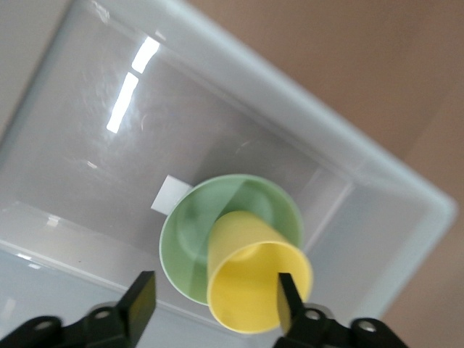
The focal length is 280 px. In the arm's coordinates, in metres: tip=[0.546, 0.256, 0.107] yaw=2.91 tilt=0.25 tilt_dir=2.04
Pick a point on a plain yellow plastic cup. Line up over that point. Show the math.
Plain yellow plastic cup: at (234, 286)
Spot straight below the gripper: (204, 209)
Gap right in the picture ≈ 0.020 m
Gap up in the picture ≈ -0.055 m
Picture right, in the arm's axes = (cos(yaw), sin(yaw)) = (cos(2.91), sin(2.91)) = (-0.973, 0.230)
Picture up, in the arm's axes = (-sin(yaw), cos(yaw)) = (-0.230, -0.973)
Move = gap right * picture right + gap up * picture up = 0.020 * (-0.973, 0.230) + (-0.055) * (-0.230, -0.973) = (-0.007, 0.058) m
New position = tip + move = (0.546, 0.256) + (-0.007, 0.058) = (0.539, 0.314) m
Distance to move = sqrt((-0.007)^2 + 0.058^2) = 0.058 m
Lined up already (within 0.02 m)? 0.058 >= 0.02, so no
